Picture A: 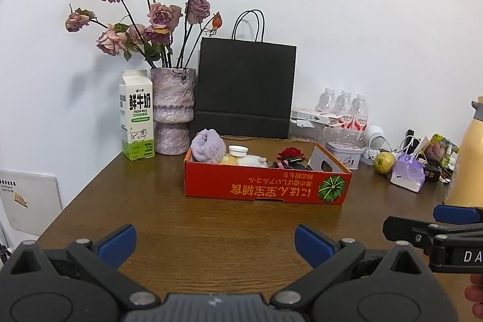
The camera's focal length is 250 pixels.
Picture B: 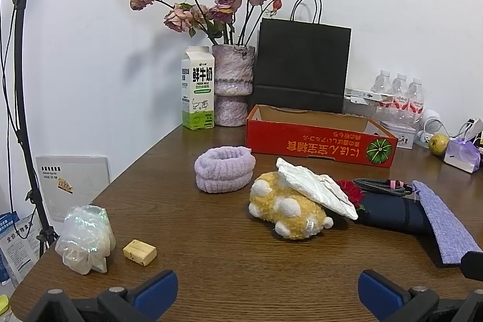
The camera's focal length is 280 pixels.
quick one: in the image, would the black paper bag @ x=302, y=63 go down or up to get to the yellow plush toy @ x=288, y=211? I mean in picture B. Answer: down
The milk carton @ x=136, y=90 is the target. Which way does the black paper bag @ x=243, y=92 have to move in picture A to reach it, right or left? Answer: left
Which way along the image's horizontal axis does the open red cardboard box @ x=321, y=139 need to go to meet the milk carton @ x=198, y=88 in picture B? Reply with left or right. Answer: left
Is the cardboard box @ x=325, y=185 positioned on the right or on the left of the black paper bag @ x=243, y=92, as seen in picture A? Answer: right
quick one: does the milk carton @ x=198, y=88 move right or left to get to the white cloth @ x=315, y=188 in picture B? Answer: right
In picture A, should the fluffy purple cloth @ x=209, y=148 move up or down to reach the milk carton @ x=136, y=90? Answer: up
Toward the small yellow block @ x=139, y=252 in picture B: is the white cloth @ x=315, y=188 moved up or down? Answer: down
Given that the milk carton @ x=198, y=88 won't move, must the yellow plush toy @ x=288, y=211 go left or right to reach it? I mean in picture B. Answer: left
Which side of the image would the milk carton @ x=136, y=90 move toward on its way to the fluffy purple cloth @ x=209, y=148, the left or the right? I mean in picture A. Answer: right
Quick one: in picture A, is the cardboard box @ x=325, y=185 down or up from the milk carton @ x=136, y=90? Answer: down
